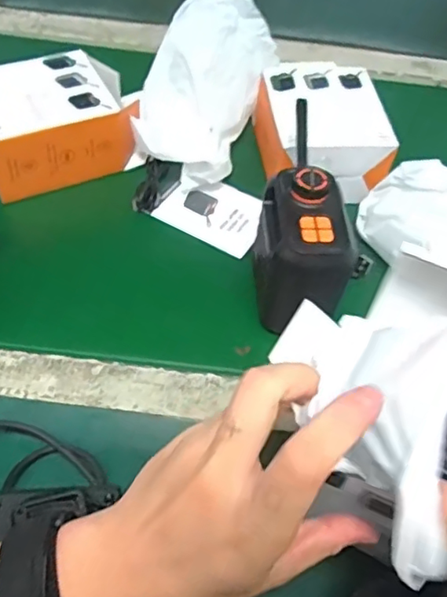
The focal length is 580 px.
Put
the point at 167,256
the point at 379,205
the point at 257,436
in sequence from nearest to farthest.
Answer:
1. the point at 257,436
2. the point at 379,205
3. the point at 167,256

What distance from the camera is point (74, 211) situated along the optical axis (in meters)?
0.506

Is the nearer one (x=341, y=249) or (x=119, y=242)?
(x=341, y=249)

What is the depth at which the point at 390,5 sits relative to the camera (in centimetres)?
77.7

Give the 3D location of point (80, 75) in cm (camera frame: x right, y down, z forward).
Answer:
(-12.4, -19.2, 51.8)

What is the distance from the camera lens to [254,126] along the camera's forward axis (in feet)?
1.905

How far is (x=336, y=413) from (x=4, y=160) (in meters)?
0.381

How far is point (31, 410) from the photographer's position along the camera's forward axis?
377 millimetres

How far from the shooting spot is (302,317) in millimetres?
271

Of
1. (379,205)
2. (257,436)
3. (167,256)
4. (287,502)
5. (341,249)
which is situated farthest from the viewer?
(167,256)

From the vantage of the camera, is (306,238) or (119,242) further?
(119,242)

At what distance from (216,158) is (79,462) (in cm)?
27.9

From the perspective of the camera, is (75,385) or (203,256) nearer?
(75,385)

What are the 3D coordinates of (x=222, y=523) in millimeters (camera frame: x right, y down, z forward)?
(0, 86, 216)

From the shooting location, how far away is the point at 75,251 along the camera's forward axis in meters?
0.498

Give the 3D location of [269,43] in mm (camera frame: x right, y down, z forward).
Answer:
(44, -242, 574)

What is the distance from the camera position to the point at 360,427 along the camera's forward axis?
20.2cm

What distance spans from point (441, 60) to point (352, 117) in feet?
0.867

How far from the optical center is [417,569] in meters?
0.208

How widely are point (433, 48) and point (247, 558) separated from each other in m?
0.688

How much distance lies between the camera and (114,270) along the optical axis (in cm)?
51.3

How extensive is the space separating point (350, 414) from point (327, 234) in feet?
0.650
